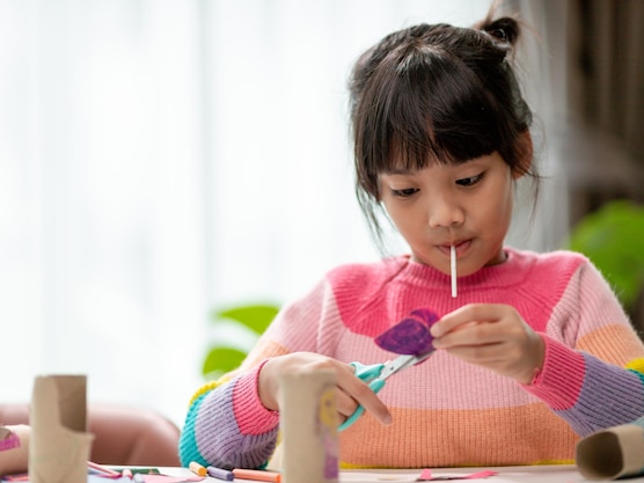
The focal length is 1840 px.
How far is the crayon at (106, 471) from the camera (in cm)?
170.0
